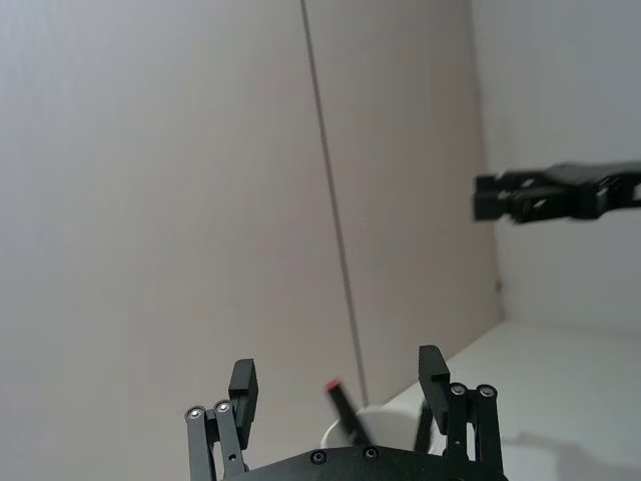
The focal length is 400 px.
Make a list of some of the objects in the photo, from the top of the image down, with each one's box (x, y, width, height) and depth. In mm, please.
1. black marker: [326, 378, 46, 68], 331 mm
2. white cup: [320, 406, 99, 44], 345 mm

